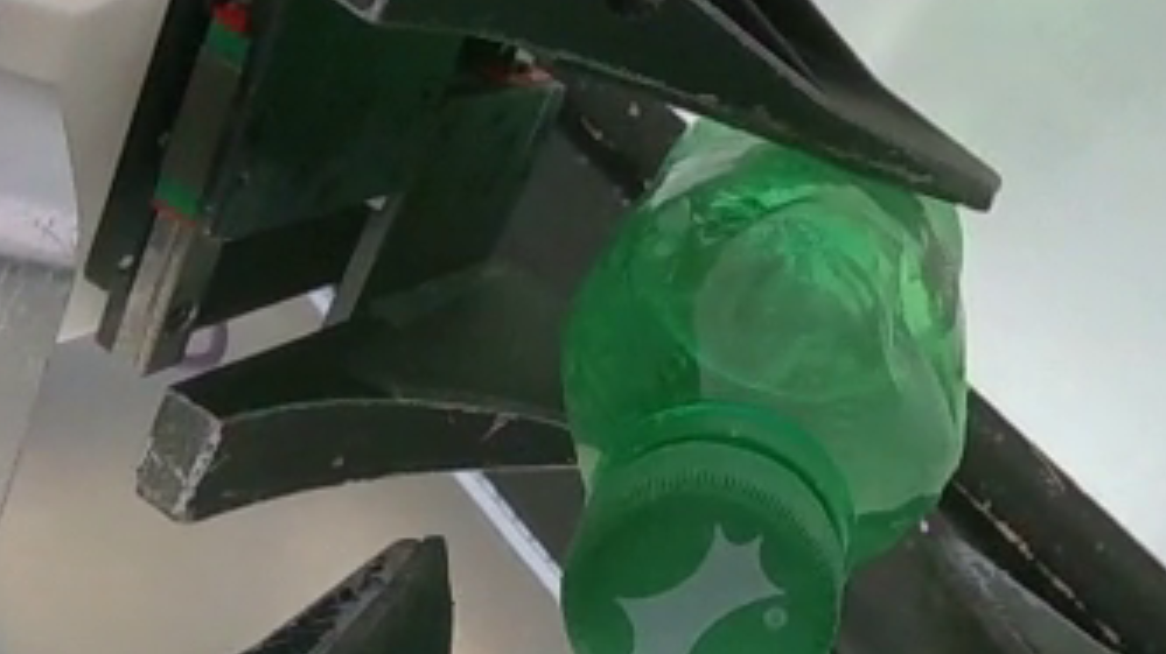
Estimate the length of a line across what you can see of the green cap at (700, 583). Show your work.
Real size ~ 2.8 cm
Edges: (575, 542), (834, 628)
Apparent size = sqrt((834 - 575)**2 + (628 - 542)**2) = 273 px
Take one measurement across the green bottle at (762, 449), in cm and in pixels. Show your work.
Real size ~ 5.3 cm
Edges: (566, 378), (928, 509)
Apparent size = sqrt((928 - 566)**2 + (509 - 378)**2) = 385 px
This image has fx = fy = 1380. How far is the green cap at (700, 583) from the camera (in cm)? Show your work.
Distance = focal length * real size / apparent size = 1380 * 2.8 / 273 = 14.2 cm
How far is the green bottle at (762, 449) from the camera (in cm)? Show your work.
Distance = focal length * real size / apparent size = 1380 * 5.3 / 385 = 19.0 cm
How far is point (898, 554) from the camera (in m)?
0.426
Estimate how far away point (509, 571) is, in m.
0.516
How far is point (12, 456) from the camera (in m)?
0.148
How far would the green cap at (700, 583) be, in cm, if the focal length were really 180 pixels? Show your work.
Distance = focal length * real size / apparent size = 180 * 2.8 / 273 = 1.8 cm
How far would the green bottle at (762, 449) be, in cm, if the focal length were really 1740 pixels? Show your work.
Distance = focal length * real size / apparent size = 1740 * 5.3 / 385 = 24.0 cm
